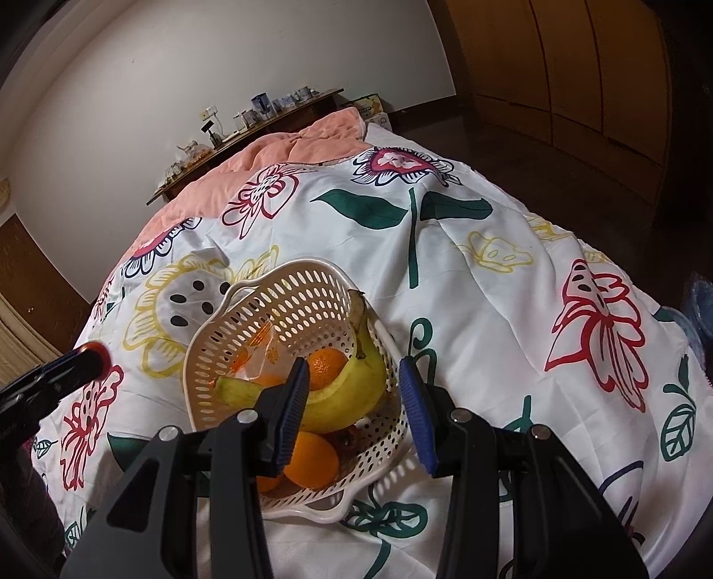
The 3D distance between point <172, 100> and point <325, 79> comes to 1526 mm.
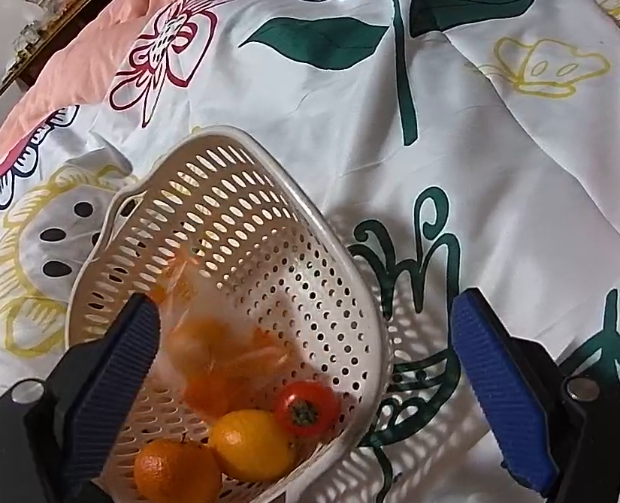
The 3D distance between point <476, 472> and point <49, 55> comes to 2681 mm.
